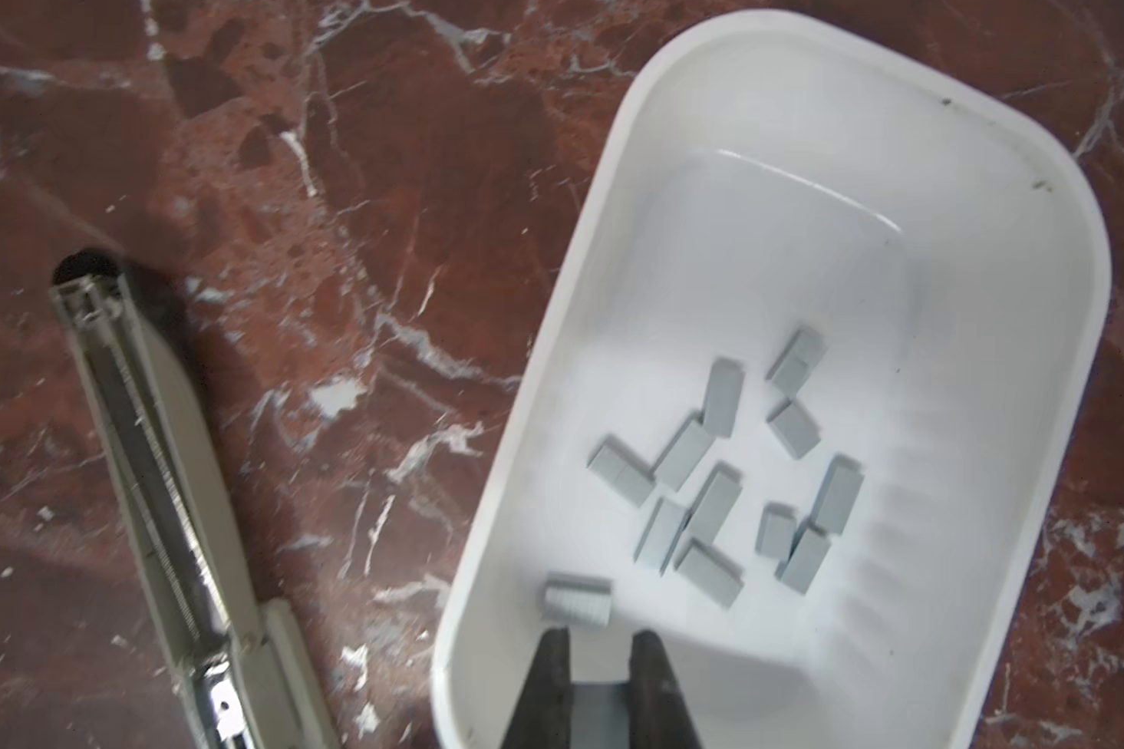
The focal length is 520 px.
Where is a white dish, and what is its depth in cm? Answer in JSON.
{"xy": [832, 103], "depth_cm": 17.8}
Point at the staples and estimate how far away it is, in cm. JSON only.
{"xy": [713, 486], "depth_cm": 21.3}
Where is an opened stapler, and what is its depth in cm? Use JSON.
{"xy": [147, 405], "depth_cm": 18.5}
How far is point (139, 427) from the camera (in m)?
0.183
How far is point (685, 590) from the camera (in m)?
0.216
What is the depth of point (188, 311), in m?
0.210
